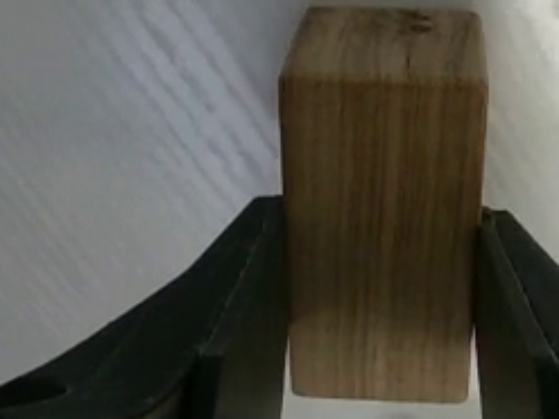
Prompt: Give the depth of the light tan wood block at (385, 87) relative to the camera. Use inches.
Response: 4.8 in

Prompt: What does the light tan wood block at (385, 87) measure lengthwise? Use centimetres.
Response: 6.3 cm

